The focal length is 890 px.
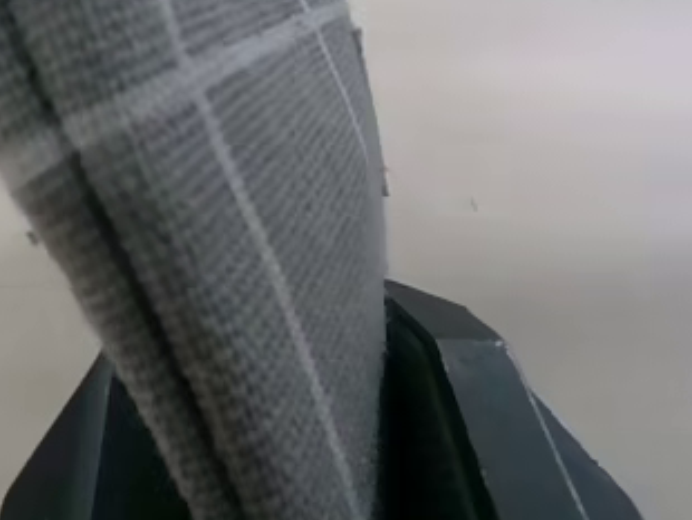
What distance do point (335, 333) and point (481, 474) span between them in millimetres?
14

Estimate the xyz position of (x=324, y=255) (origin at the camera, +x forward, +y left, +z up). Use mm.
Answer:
(66, 2, 0)

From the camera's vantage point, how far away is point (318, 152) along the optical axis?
0.227 ft

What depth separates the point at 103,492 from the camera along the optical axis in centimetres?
6.3

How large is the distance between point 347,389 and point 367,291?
0.011 metres

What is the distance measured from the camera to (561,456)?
67mm

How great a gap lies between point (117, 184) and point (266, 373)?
1.5cm

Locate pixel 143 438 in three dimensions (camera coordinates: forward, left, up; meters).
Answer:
(0.067, 0.016, -0.014)

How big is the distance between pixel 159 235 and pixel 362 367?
23 millimetres

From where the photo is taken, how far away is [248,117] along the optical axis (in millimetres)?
61

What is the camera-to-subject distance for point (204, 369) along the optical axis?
2.13 inches

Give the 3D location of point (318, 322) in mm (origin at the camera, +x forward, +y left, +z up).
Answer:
(63, 2, -4)

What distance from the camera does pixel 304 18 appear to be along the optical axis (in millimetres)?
76

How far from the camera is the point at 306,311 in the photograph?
0.062 meters

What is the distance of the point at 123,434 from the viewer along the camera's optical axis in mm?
67

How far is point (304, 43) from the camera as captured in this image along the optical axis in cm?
7.3
